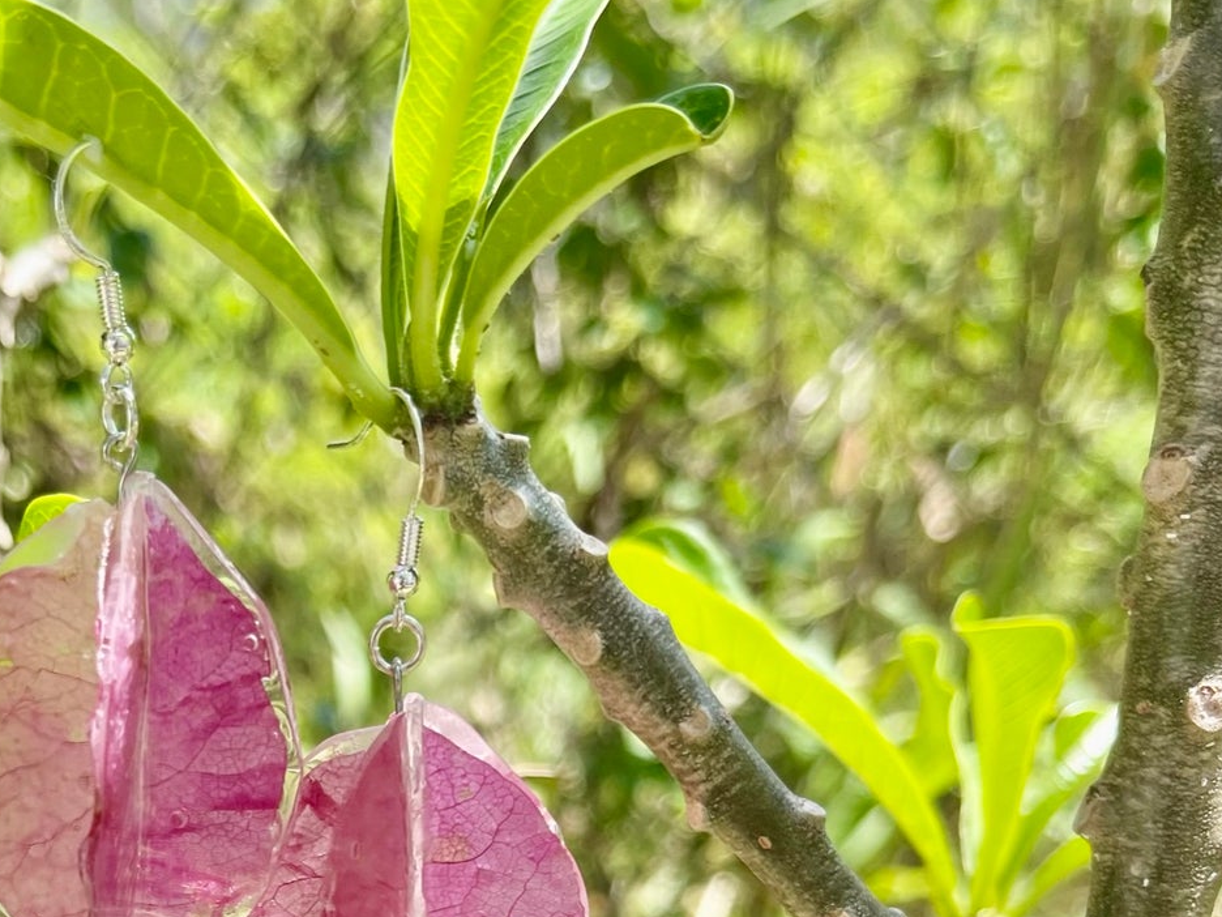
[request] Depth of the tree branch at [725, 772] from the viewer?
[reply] 22.1 centimetres
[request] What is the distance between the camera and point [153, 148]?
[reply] 20.5 centimetres
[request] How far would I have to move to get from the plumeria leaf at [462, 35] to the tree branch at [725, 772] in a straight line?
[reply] 6.9 centimetres
